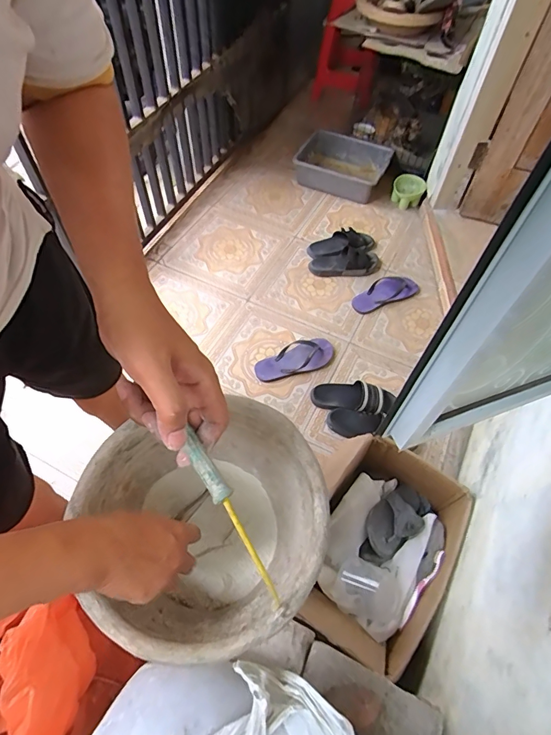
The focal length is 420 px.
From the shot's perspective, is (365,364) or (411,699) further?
(365,364)

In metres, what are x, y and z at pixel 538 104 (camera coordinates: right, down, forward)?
(1.065, -1.065, 1.681)

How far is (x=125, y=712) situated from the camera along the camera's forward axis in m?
0.505

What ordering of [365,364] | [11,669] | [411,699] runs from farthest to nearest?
[365,364] → [411,699] → [11,669]

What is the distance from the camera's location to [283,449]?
542 millimetres

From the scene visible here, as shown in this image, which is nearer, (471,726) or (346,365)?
(471,726)

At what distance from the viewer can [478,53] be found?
5.688 ft

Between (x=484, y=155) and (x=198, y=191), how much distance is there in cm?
126.6

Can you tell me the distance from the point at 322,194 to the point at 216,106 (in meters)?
0.617

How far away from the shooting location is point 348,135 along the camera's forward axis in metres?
2.231

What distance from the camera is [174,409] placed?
0.274 metres

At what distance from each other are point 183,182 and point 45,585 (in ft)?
5.835

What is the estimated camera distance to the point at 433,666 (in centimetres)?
77.5

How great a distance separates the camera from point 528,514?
2.240ft

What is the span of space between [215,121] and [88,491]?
1956mm

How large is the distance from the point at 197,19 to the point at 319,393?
157.5cm

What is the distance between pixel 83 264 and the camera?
12.93 inches

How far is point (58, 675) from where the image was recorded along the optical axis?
59.6cm

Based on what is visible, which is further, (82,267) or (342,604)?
(342,604)

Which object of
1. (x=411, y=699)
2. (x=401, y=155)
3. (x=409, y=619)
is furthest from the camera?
(x=401, y=155)

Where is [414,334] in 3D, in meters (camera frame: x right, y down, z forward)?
(0.511, -0.120, 1.522)

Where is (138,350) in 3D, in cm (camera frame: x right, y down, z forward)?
(-8.9, -1.1, 27.0)

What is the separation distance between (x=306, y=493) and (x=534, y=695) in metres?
0.336
